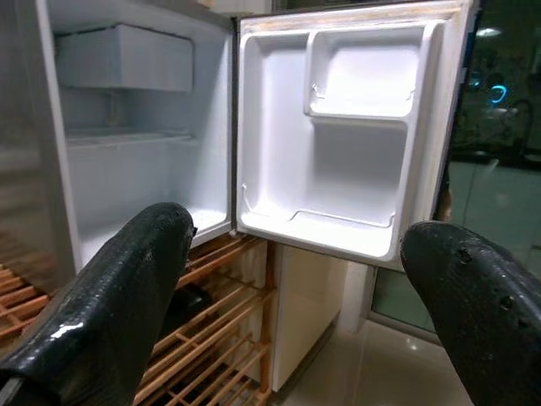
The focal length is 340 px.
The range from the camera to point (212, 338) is 73.9 cm.
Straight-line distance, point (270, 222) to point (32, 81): 42.3 cm.
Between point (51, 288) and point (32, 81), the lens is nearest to point (32, 81).
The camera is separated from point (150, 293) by 7.1 cm.
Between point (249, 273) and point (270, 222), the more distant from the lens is point (249, 273).
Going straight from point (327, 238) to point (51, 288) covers 43.2 cm.
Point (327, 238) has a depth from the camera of 58.4 cm.
